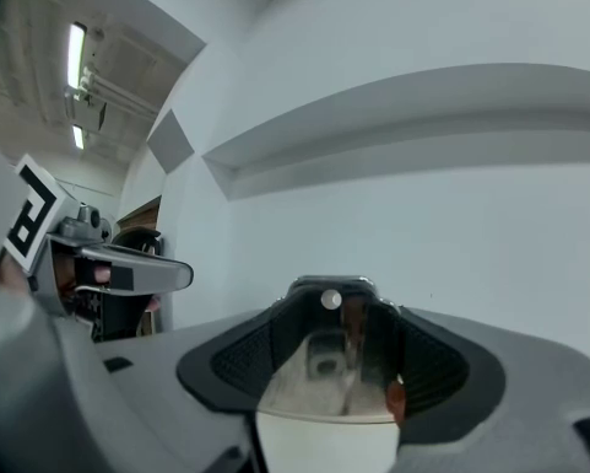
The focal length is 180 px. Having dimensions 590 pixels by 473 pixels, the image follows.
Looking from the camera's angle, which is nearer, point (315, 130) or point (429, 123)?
point (429, 123)

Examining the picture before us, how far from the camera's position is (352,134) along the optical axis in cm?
49.2

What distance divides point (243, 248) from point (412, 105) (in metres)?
0.724

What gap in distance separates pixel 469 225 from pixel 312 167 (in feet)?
1.557

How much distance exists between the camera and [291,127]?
1.657 feet

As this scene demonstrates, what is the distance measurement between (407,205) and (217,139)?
0.694m

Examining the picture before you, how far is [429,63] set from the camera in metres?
0.212

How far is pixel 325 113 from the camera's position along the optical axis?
425 mm

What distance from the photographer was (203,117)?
706mm

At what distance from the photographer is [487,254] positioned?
264 mm

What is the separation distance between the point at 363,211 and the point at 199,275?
65.8 cm

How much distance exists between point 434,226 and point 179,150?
1008 millimetres

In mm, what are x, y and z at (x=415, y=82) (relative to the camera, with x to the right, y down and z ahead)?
(242, -328, 262)

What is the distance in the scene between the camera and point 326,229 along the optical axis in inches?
20.29

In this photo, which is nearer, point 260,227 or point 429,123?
point 429,123

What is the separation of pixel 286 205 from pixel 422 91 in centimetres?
50.8

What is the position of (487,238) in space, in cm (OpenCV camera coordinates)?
(40.4, 1.5, 26.6)

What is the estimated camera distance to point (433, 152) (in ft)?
1.146

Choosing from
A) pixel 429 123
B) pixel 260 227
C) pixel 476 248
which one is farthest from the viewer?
pixel 260 227

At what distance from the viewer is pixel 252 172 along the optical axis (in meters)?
0.762

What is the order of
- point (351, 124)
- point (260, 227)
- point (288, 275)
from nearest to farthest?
point (351, 124), point (288, 275), point (260, 227)

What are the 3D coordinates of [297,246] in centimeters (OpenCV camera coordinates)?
(0.7, 3.0, 57.1)

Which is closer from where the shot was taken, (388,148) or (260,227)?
(388,148)
